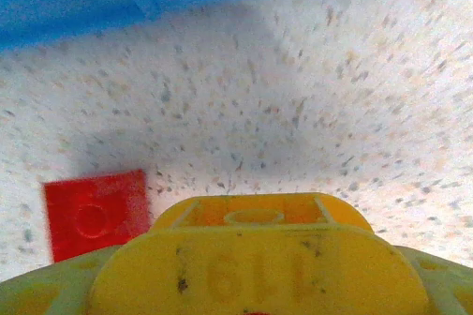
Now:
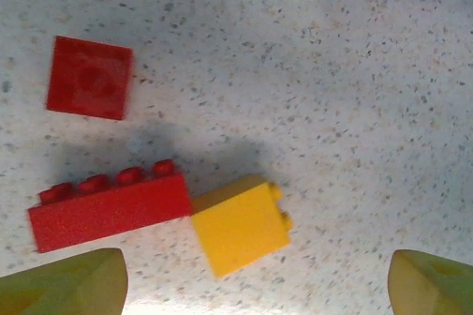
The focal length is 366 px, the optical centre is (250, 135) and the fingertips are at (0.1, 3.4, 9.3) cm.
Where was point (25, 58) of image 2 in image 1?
[38, 200]
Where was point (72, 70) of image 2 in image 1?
[70, 218]
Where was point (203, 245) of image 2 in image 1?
out of view
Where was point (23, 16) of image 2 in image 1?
[24, 157]
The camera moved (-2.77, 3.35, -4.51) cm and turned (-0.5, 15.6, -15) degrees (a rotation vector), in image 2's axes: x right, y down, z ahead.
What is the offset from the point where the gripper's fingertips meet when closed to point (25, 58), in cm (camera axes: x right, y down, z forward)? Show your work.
Match in image 1: (38, 200)
Lens distortion: small
With the camera's turn undone = (38, 200) rotated by (0.5, -15.6, 15) degrees = (-136, 126)
Parallax in x = -136 − 25 = -161 px
Pixels from centre = -136 − 250 = -386 px
Depth = (focal length × move right − pixels from centre × move ahead) ÷ parallax = (366 × (-2.77) − (-386) × (-4.51)) ÷ (-161) = (-1013.82 − 1740.86) ÷ (-161) = -2754.68 ÷ (-161) = 17.1 cm
Right of the camera ≈ -10.7 cm
Down from the camera ≈ -3.6 cm
Offset = (right, down, depth) − fingertips = (-10.7, -3.6, 17.1) − (0.1, 3.4, 9.3) = (-10.8, -7.0, 7.8) cm
Between the fingers? no
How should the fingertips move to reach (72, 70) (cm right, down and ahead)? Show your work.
Match in image 1: (70, 218)
Lens distortion: small
With the camera's turn undone = (70, 218) rotated by (0.5, -15.6, 15) degrees = (-96, 157)
Parallax in x = -96 − 72 = -168 px
Pixels from centre = -96 − 250 = -346 px
Depth = (focal length × move right − pixels from centre × move ahead) ÷ parallax = (366 × (-2.77) − (-346) × (-4.51)) ÷ (-168) = (-1013.82 − 1560.46) ÷ (-168) = -2574.28 ÷ (-168) = 15.3 cm
Right of the camera = (x − centre x) × depth ÷ focal length = (72 − 250) × 15.3 ÷ 366 = -7.4 cm
Down from the camera = (y − centre y) × depth ÷ focal length = (70 − 135) × 15.3 ÷ 366 = -2.7 cm
Offset = (right, down, depth) − fingertips = (-7.4, -2.7, 15.3) − (0.1, 3.4, 9.3) = (-7.5, -6.1, 6.0) cm
Between the fingers? no
